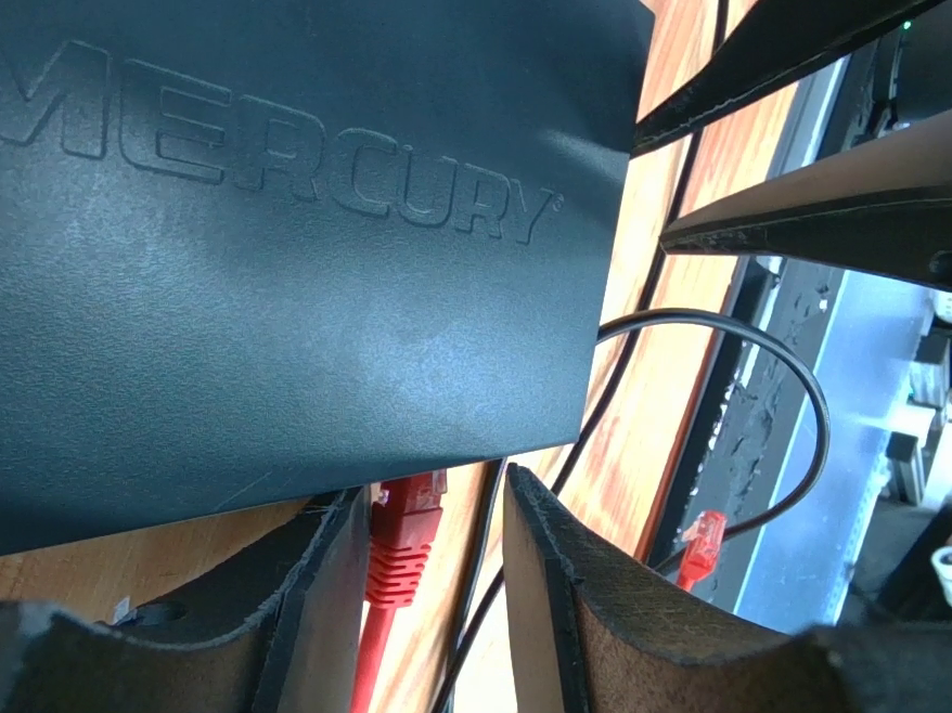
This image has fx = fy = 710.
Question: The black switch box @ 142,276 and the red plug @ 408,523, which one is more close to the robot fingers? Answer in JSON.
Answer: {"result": "red plug"}

